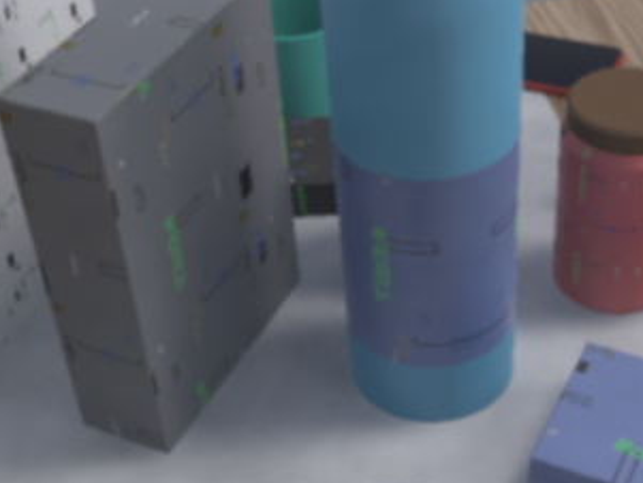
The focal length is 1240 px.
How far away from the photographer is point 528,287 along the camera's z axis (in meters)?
0.714

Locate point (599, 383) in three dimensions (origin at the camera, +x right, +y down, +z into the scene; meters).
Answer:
(0.138, 0.070, 0.615)

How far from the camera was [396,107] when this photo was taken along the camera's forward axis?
0.521 meters

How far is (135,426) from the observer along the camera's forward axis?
24.95 inches

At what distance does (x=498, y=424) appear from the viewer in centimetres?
63.6

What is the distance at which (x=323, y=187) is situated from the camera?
0.764 metres

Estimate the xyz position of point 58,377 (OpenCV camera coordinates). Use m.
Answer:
(-0.144, 0.074, 0.686)

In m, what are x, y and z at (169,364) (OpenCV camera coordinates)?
(-0.074, 0.060, 0.614)

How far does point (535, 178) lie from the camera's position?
31.27 inches

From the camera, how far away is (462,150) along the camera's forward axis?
535mm

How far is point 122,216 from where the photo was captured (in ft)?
1.783

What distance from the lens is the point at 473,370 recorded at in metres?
0.621
